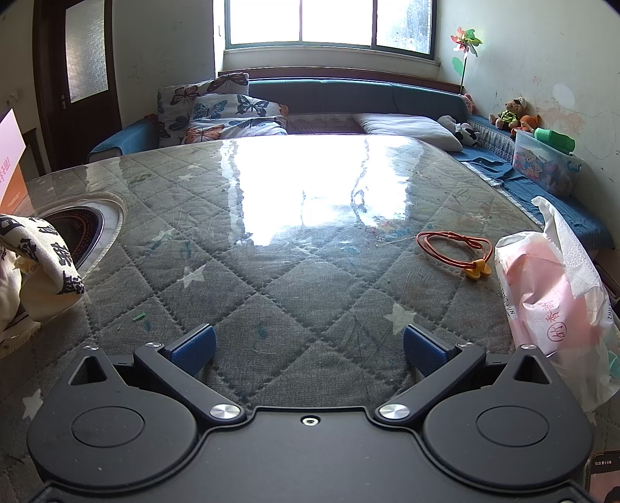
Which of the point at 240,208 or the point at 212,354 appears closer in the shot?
the point at 212,354

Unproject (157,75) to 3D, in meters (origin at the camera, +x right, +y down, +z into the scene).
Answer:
(-1.119, -1.343, 1.630)

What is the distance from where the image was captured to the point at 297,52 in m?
2.13

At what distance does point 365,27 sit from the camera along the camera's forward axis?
2.13m

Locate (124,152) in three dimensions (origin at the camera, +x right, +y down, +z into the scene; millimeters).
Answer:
(-938, -531, 1198)

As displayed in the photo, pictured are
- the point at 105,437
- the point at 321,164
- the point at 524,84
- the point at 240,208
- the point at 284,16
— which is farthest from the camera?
the point at 284,16

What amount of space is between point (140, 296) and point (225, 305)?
0.07 metres

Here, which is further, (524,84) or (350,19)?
(350,19)

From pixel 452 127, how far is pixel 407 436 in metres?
2.19

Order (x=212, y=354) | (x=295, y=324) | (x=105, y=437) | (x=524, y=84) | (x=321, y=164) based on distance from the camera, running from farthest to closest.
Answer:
1. (x=524, y=84)
2. (x=321, y=164)
3. (x=295, y=324)
4. (x=212, y=354)
5. (x=105, y=437)

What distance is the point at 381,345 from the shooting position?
6.17 inches

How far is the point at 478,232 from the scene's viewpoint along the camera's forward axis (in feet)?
0.84

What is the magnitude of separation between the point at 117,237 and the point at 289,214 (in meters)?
0.18

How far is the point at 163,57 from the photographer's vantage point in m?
1.56

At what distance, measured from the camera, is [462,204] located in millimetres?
305

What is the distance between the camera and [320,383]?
138 millimetres

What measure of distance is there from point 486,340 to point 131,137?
1.71 metres

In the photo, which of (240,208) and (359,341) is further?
(240,208)

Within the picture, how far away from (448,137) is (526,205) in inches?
28.26

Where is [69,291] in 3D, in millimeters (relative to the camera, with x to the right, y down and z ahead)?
(-161, 24, 147)

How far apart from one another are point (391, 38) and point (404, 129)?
161.6 centimetres

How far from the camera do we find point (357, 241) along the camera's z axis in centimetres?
23.9

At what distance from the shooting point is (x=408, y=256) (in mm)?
224
